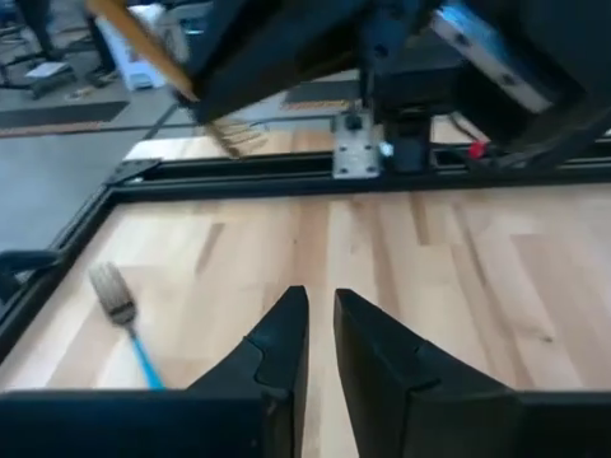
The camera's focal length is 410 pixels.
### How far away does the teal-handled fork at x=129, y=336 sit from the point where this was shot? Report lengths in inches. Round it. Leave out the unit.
14

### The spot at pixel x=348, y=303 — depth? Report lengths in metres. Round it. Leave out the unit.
0.10

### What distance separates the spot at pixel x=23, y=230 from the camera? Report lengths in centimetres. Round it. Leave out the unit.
200

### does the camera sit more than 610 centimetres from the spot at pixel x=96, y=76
nope

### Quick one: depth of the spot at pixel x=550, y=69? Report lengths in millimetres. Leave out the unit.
127

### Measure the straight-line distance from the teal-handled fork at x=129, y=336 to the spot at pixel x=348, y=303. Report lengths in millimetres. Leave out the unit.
306

